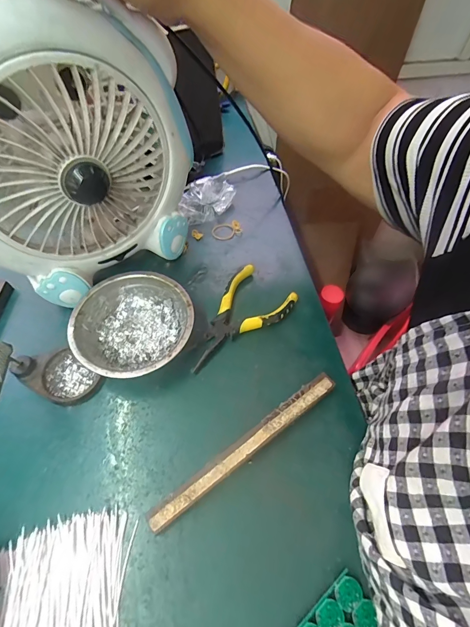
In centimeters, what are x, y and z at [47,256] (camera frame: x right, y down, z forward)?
(-19.4, -5.9, 33.9)

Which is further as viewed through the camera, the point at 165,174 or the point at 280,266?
the point at 280,266

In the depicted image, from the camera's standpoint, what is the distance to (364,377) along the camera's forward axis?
16.10 inches

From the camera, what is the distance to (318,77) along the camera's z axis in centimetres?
28.0

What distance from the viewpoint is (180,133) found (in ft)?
1.13

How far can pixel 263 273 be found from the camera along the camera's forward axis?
1.404 ft

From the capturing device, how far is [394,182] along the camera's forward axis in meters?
0.27

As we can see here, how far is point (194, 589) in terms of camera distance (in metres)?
0.26

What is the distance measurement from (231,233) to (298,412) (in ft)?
0.87

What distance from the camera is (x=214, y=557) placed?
27.2 centimetres

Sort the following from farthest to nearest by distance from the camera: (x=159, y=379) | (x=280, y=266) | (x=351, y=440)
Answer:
(x=280, y=266)
(x=159, y=379)
(x=351, y=440)

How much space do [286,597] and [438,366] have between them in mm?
221

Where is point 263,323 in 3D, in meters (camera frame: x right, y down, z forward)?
(0.034, 0.012, 0.381)

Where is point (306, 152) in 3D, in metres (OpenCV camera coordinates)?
(0.073, -0.163, 0.331)

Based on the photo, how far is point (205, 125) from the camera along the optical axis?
56.7 cm

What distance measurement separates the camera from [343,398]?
34.2cm

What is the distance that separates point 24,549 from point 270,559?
0.21 meters

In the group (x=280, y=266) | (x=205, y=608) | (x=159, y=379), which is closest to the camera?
(x=205, y=608)

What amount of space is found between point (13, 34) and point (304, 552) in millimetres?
446

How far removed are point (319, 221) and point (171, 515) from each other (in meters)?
0.78

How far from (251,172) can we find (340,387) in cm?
36.2

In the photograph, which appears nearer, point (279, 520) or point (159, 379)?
point (279, 520)
